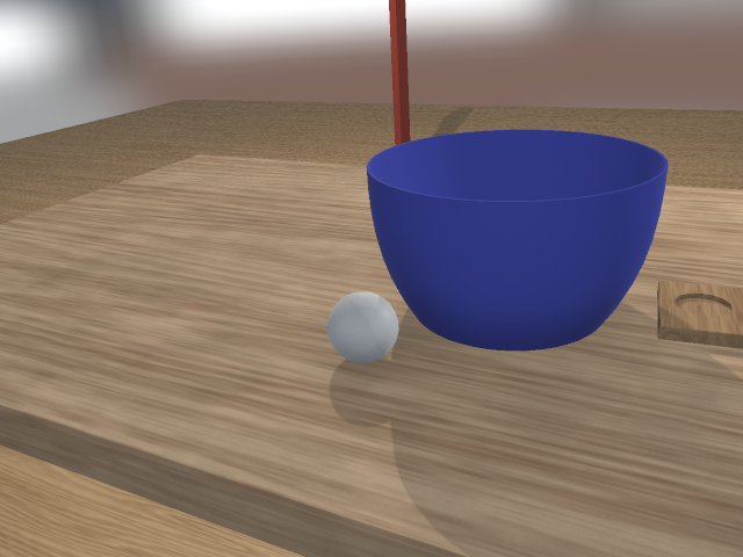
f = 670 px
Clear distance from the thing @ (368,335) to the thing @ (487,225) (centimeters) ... 1.5
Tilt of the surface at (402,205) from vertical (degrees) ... 1
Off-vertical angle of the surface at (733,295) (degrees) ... 90
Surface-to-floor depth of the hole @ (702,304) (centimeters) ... 0.3
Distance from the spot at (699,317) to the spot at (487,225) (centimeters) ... 15.2
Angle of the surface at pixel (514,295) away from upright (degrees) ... 13
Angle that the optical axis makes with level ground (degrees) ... 23
